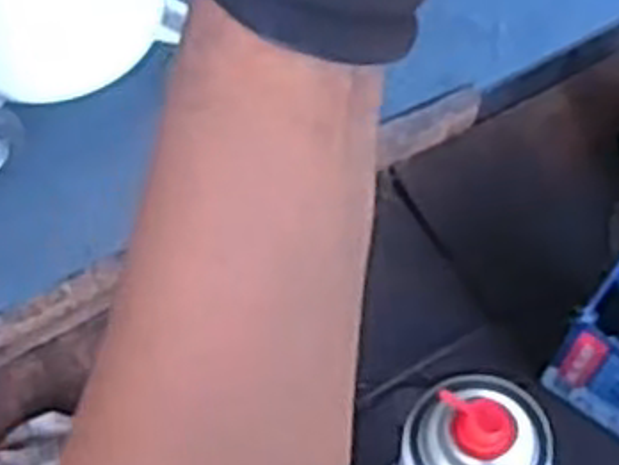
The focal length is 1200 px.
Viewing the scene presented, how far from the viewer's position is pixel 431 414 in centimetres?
53.7

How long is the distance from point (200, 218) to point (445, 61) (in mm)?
1635

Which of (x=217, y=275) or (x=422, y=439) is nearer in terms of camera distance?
(x=217, y=275)

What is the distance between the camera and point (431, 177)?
2.682 feet

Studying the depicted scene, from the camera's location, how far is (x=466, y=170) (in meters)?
0.816

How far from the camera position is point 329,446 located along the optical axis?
1.131 ft

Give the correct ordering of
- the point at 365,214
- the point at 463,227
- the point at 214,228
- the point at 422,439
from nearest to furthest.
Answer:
the point at 214,228, the point at 365,214, the point at 422,439, the point at 463,227

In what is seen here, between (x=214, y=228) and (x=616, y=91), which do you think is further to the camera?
(x=616, y=91)

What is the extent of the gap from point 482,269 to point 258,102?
1.650 ft

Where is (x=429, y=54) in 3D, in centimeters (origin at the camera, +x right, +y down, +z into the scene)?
(18.4, -27.4, 189.5)

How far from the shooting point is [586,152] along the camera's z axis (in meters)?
0.825

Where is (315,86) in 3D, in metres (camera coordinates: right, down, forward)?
(0.001, -0.037, 0.305)

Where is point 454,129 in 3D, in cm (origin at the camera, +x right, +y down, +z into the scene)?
(9.7, -6.9, 82.4)

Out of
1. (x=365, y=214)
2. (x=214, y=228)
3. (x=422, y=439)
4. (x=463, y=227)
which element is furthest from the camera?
(x=463, y=227)

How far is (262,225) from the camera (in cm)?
30.6

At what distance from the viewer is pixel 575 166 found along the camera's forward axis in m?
0.818

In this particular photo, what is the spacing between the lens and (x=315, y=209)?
31.4 centimetres

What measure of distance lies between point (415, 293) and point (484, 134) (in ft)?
0.410

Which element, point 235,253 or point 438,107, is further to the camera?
point 438,107

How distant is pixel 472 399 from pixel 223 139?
26.0 centimetres

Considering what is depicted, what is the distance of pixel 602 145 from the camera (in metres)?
0.829

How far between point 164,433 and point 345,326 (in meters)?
0.062

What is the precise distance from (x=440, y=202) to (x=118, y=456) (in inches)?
20.32
